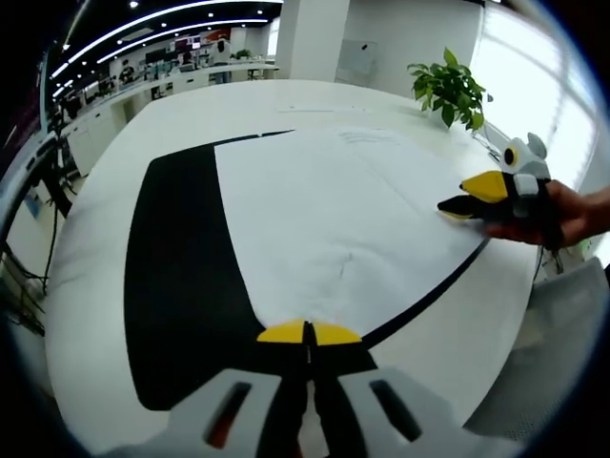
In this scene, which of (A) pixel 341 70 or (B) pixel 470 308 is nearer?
(B) pixel 470 308

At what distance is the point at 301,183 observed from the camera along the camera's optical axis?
0.213 m

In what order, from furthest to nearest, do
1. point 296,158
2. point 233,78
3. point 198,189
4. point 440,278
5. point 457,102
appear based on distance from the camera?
1. point 233,78
2. point 457,102
3. point 296,158
4. point 198,189
5. point 440,278

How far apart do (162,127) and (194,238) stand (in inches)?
15.00

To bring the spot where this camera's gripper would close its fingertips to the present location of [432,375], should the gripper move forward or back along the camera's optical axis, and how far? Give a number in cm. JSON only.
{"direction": "back", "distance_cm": 1.8}

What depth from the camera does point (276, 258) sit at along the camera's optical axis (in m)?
0.151

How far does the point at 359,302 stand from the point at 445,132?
2.753 feet

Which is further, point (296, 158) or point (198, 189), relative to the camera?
point (296, 158)

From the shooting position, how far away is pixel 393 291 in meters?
0.139

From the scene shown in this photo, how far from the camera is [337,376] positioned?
60mm

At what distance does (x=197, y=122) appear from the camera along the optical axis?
0.337 metres

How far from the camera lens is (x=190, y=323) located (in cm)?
10.9

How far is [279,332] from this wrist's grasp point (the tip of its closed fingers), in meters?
0.029

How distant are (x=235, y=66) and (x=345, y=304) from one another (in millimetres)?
2727

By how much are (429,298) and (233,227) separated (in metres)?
0.181

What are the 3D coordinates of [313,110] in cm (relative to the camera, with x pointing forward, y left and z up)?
(42.6, -1.4, 28.7)

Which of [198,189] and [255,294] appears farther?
[198,189]

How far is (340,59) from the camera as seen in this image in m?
2.519

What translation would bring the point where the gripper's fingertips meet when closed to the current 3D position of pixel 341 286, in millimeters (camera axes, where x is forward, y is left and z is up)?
(24, -21, 17)

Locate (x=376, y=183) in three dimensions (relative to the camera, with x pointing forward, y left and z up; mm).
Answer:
(227, -84, 54)

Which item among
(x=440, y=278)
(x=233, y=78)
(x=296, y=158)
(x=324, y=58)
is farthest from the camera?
(x=233, y=78)

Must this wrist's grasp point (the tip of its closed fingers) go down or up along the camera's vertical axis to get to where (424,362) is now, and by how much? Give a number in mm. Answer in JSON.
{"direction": "down", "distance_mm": 40}

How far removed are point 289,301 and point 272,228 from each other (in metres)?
0.066

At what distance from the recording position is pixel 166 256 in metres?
0.140

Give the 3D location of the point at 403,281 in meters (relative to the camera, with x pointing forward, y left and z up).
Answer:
(0.145, -0.077, -0.042)

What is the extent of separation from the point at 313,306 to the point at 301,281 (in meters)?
0.021

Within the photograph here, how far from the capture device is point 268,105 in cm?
42.9
